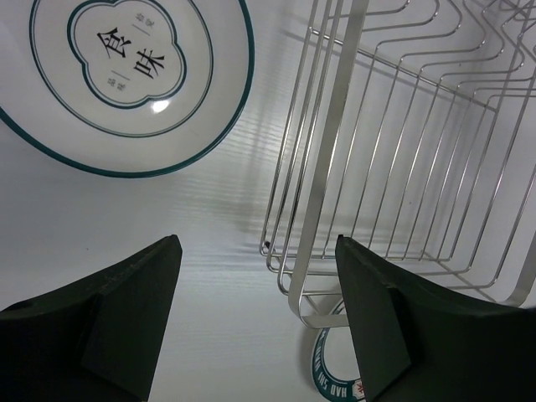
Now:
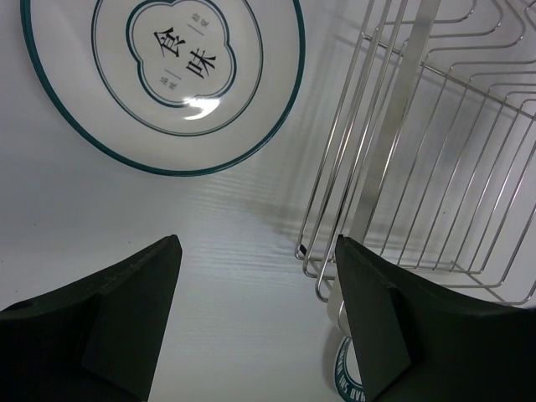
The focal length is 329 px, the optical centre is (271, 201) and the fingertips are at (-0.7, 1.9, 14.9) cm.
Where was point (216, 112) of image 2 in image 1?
[169, 112]
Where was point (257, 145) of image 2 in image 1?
[213, 142]
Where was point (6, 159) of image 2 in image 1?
out of view
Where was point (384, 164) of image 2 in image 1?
[331, 156]
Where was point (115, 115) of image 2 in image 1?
[63, 119]
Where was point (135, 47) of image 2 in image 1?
[78, 48]
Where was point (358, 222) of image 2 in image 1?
[311, 215]
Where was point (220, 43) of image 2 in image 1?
[168, 42]
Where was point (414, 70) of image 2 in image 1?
[352, 60]
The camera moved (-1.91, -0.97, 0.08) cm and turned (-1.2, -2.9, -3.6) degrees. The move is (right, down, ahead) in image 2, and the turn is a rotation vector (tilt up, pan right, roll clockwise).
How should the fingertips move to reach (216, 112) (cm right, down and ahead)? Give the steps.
Match in image 1: (169, 112)
Lens distortion: small
Corrected for the turn = (169, 112) rotated by (1.2, 2.9, 3.6) degrees = (192, 100)
Disparity in x = 192 − 216 = -24 px
Pixels from centre = 192 − 271 = -79 px
Depth = (focal length × move right − pixels from centre × move ahead) ÷ disparity = (329 × (-1.91) − (-79) × 0.08) ÷ (-24) = (-628.39 − (-6.32)) ÷ (-24) = -622.07 ÷ (-24) = 25.9 cm
Right of the camera = (x − centre x) × depth ÷ focal length = (216 − 271) × 25.9 ÷ 329 = -4.3 cm
Down from the camera = (y − centre y) × depth ÷ focal length = (112 − 201) × 25.9 ÷ 329 = -7.0 cm
From the fingertips = (right, down, depth) − fingertips = (-4.3, -7.0, 25.9) − (-0.7, 1.9, 14.9) = (-3.6, -8.9, 11.0) cm
Would closing now pinch that exact spot? no
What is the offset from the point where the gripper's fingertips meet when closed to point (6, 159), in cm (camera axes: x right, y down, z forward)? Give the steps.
Match in image 1: out of view, so can't triangulate
Depth by eye ≈ 21.1 cm
Right of the camera ≈ -17.2 cm
Down from the camera ≈ -2.7 cm
From the fingertips = (right, down, depth) − fingertips = (-17.2, -2.7, 21.1) − (-0.7, 1.9, 14.9) = (-16.5, -4.6, 6.2) cm
Would closing now pinch that exact spot? no
